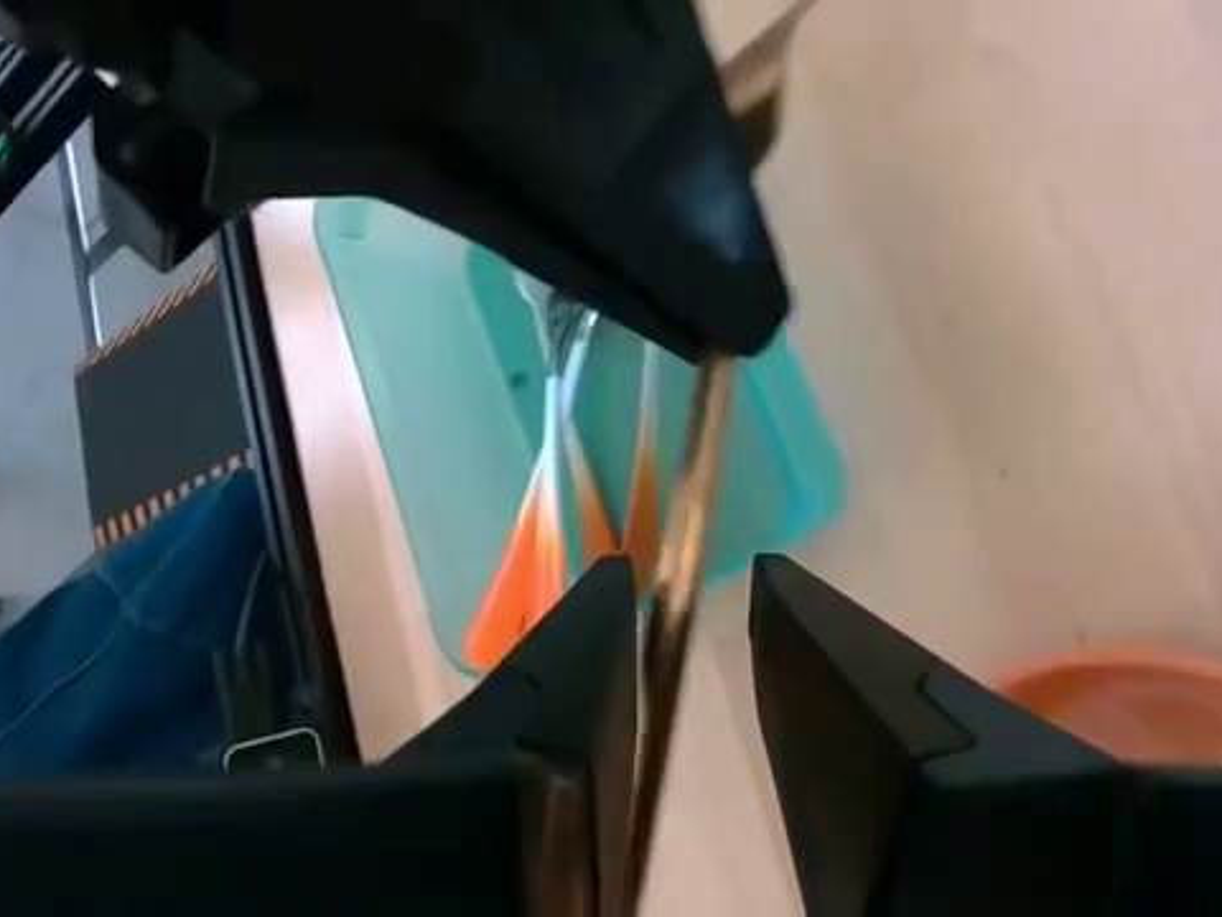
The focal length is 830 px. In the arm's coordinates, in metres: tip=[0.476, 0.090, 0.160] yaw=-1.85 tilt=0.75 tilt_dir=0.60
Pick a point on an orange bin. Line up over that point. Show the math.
Orange bin: pixel (1169, 709)
Going straight down, the gripper lands at: (975, 561)
Gap right in the picture: about 0.046 m
Gap up in the picture: about -0.036 m
Picture right, in the arm's axes = (cos(yaw), sin(yaw)) = (cos(-1.85), sin(-1.85)) = (-0.276, -0.961)
Picture up, in the arm's axes = (-sin(yaw), cos(yaw)) = (0.961, -0.276)
Move = gap right * picture right + gap up * picture up = 0.046 * (-0.276, -0.961) + (-0.036) * (0.961, -0.276) = (-0.047, -0.034) m
Goal = tip + move = (0.476, 0.090) + (-0.047, -0.034) = (0.429, 0.056) m
Distance to move = sqrt((-0.047)^2 + (-0.034)^2) = 0.058 m
Lined up to begin with (within 0.02 m)? 0.058 >= 0.02, so no
